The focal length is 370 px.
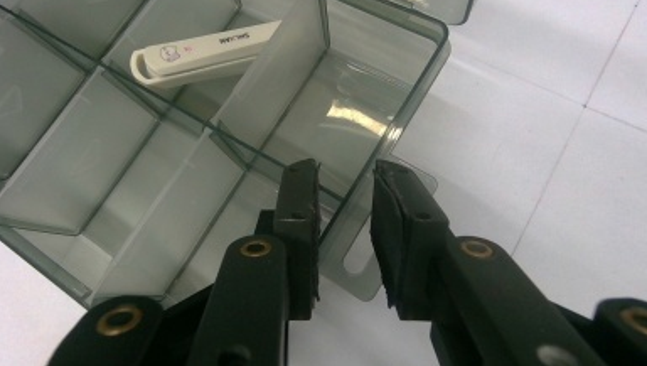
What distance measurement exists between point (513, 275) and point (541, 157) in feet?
0.321

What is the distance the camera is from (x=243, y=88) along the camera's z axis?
117mm

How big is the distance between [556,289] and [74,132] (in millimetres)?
178

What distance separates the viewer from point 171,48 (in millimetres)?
129

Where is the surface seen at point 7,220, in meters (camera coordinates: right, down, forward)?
(-0.106, 0.012, 0.120)

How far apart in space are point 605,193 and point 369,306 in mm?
97

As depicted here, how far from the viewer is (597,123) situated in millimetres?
144

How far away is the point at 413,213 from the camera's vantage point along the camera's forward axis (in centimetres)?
7.4

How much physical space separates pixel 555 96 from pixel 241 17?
140mm

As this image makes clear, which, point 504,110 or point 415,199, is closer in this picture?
point 415,199

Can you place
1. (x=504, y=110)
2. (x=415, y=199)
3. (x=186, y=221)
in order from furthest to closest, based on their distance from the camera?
(x=504, y=110) → (x=186, y=221) → (x=415, y=199)

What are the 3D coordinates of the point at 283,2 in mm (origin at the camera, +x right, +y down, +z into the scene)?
(-19, -84, 171)

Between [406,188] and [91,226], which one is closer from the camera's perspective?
[406,188]

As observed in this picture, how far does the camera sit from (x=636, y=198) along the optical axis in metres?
0.136

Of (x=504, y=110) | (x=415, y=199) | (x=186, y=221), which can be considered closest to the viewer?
(x=415, y=199)

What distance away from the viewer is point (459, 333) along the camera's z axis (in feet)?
0.207

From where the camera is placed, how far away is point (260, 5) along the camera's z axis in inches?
6.76

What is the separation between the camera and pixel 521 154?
14.4 centimetres

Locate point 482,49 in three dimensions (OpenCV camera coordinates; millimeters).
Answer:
(68, -57, 157)

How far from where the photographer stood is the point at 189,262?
0.144 m

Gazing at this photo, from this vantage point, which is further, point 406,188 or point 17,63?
point 17,63

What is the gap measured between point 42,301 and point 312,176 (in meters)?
0.135

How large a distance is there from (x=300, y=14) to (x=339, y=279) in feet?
0.315
